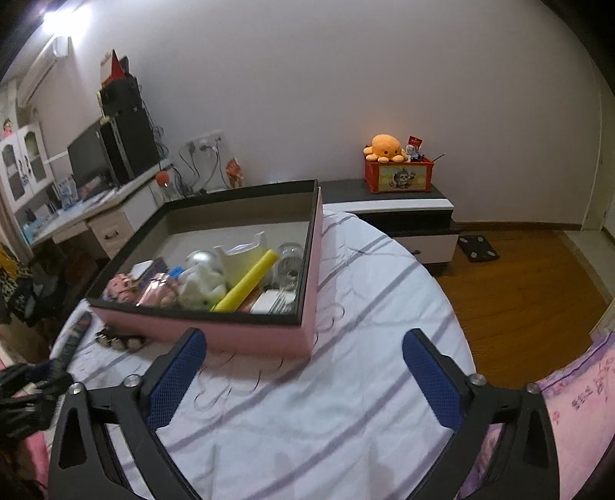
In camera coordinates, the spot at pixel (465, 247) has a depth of 1.25m.
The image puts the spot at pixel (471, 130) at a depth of 0.97m.
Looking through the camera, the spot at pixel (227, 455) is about 0.12m away.
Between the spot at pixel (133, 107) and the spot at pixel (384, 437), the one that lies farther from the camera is the spot at pixel (133, 107).
